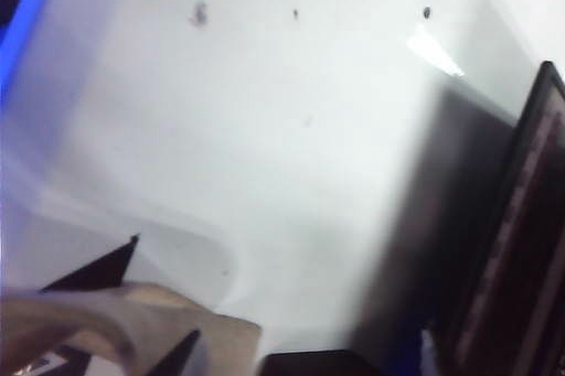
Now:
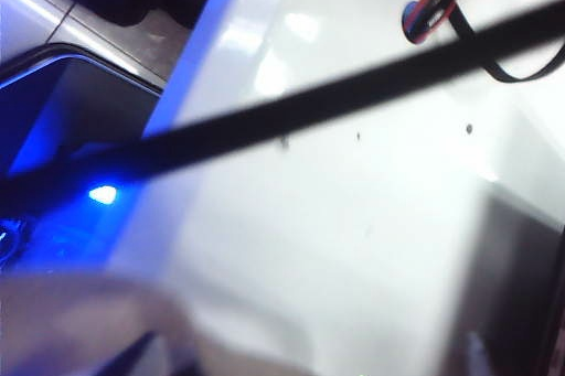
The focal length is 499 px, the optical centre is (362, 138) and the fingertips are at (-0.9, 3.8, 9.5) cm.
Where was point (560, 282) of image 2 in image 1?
[507, 177]
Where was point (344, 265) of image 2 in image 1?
[278, 158]
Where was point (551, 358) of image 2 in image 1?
[492, 249]
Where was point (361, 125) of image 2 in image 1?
[299, 0]
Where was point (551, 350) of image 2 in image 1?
[492, 242]
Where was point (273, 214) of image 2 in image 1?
[189, 99]
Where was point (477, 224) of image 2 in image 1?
[428, 116]
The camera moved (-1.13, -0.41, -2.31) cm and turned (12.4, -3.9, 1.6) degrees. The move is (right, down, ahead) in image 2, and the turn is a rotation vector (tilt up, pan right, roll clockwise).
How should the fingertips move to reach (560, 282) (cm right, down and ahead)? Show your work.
Same point in image 1: (507, 177)
Lens distortion: small
Without the rotation = (507, 177) rotated by (-12.4, 3.9, -1.6) degrees = (554, 287)
Disparity in x = 554 - 560 = -6 px, too small to triangulate
Depth by eye ≈ 26.5 cm
Right of the camera = (x - centre x) * depth / focal length = (560 - 362) * 26.5 / 499 = 10.5 cm
Down from the camera = (y - centre y) * depth / focal length = (282 - 138) * 26.5 / 499 = 7.6 cm
Offset = (right, down, depth) - fingertips = (10.5, 7.6, 26.5) - (-0.9, 3.8, 9.5) = (11.4, 3.8, 17.0) cm
If I closed now, would that point be between the fingertips? no
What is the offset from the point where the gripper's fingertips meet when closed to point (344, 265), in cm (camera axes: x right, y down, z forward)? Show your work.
Same point in image 1: (278, 158)
Lens distortion: small
Without the rotation = (278, 158) rotated by (-12.4, 3.9, -1.6) degrees = (313, 270)
Disparity in x = 313 - 344 = -31 px
Pixels from centre = 313 - 362 = -49 px
Depth = (focal length * move right - pixels from centre * move ahead) / disparity = (499 * (-1.13) - (-49) * (-2.31)) / (-31) = (-563.87 - 113.19) / (-31) = -677.06 / (-31) = 21.8 cm
Right of the camera = (x - centre x) * depth / focal length = (344 - 362) * 21.8 / 499 = -0.8 cm
Down from the camera = (y - centre y) * depth / focal length = (265 - 138) * 21.8 / 499 = 5.5 cm
Offset = (right, down, depth) - fingertips = (-0.8, 5.5, 21.8) - (-0.9, 3.8, 9.5) = (0.1, 1.7, 12.3) cm
If I closed now, would that point be between the fingertips? no
